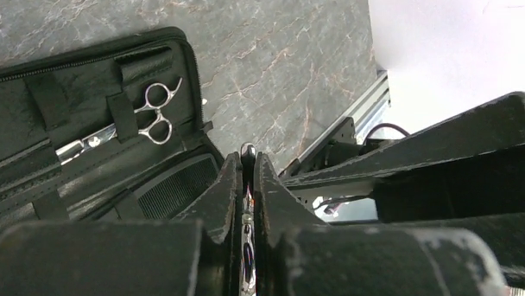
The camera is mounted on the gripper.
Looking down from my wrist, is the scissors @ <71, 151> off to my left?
Yes
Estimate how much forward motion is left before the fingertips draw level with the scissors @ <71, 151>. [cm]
Looks like 6.0 cm.
